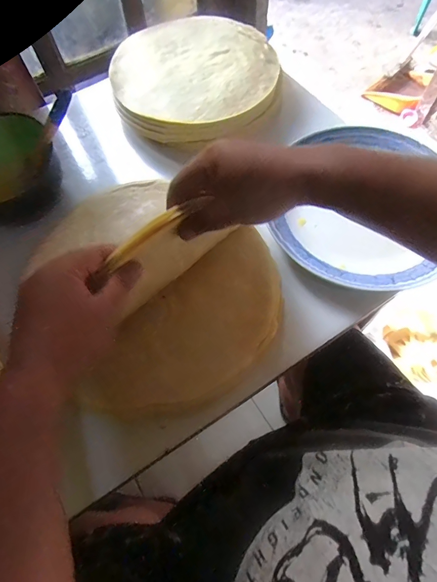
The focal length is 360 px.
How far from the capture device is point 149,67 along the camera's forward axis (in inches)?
22.47

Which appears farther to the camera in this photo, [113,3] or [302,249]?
[113,3]

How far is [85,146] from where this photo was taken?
79.2 cm

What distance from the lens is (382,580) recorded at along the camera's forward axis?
219mm

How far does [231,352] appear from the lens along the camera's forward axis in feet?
1.38

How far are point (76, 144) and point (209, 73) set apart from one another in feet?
1.19

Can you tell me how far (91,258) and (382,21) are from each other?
2.64 meters

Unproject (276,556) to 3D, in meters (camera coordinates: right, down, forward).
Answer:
(0.045, 0.206, 0.282)

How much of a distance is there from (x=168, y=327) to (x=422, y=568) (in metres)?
0.30

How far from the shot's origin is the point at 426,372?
35.62 inches

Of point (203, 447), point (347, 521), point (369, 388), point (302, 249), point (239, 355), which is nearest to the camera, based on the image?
point (347, 521)

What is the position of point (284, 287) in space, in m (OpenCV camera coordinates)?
(0.082, -0.004, 0.455)

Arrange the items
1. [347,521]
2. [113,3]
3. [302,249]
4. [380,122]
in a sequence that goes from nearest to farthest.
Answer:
1. [347,521]
2. [302,249]
3. [113,3]
4. [380,122]

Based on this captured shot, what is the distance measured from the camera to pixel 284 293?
1.483ft

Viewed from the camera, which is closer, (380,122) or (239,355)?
(239,355)

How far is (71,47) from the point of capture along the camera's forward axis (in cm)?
67.4

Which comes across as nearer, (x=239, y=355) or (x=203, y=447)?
(x=239, y=355)

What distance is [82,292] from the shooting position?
0.946ft

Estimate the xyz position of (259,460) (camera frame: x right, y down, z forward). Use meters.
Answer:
(0.059, 0.241, 0.517)

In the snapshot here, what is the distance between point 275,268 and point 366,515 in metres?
0.28

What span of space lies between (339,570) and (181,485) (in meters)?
0.85

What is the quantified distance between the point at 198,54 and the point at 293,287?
16.81 inches

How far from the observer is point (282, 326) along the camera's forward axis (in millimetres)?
431
